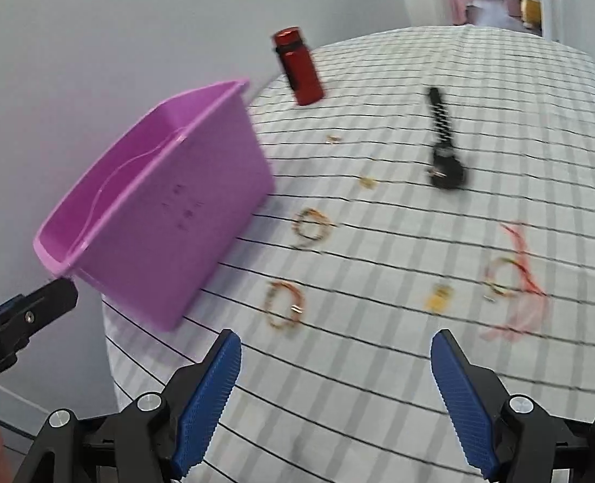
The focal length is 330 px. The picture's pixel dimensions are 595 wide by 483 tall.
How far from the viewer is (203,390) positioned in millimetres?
87

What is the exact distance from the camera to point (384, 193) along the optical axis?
1.458ft

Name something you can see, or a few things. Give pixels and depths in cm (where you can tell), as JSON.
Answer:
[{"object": "black wristwatch", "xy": [445, 154], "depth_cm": 37.0}, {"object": "red-corded bracelet", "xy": [513, 276]}]

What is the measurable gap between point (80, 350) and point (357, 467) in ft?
2.029

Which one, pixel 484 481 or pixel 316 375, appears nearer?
pixel 484 481

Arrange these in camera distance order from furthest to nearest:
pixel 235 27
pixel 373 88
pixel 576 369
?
pixel 235 27 → pixel 373 88 → pixel 576 369

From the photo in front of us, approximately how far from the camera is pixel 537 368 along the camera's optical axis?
0.228 metres

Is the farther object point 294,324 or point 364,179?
point 364,179

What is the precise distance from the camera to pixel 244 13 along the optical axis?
76.9 centimetres

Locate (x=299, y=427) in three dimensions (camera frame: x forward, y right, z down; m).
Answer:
(0.284, -0.002, 0.178)

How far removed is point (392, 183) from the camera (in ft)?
1.487

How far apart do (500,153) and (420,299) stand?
0.275m

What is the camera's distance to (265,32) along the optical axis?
0.850m

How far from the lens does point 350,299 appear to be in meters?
0.357

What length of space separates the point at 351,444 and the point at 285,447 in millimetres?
65

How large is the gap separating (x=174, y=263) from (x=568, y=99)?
0.745 metres

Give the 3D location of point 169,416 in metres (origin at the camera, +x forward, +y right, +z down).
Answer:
(0.076, -0.036, 0.046)

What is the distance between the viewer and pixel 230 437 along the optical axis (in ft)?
0.984
